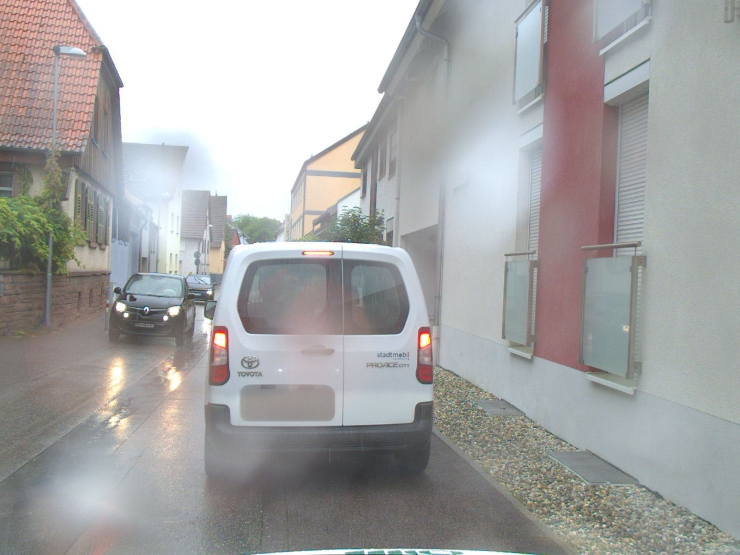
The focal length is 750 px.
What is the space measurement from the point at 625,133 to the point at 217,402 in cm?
432

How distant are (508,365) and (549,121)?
10.0ft

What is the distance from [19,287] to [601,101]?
1363 cm

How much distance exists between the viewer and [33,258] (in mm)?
17387

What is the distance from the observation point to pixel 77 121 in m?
19.4

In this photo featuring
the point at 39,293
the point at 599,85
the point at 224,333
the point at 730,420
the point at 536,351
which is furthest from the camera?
the point at 39,293

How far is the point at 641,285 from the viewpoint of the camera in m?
5.86

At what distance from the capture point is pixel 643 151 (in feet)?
21.4

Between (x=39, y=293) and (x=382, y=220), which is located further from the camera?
(x=382, y=220)

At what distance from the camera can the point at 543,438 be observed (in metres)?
7.65

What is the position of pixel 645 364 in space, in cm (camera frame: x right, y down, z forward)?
(219, 66, 596)

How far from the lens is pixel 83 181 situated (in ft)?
68.3

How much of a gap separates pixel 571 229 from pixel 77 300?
635 inches

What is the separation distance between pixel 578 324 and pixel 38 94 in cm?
1716

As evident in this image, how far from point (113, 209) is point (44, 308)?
407 inches

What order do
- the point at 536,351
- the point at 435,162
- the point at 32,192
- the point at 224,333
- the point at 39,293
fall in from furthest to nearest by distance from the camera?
the point at 32,192
the point at 39,293
the point at 435,162
the point at 536,351
the point at 224,333

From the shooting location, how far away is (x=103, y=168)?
936 inches

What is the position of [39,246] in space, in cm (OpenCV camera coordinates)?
(-738, -65, 1661)

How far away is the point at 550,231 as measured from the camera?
832cm

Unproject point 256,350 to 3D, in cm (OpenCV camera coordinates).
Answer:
(-82, 50, 539)

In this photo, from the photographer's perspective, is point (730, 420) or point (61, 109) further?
point (61, 109)

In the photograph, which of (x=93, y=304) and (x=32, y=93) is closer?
(x=32, y=93)

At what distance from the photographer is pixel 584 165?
7.43 m
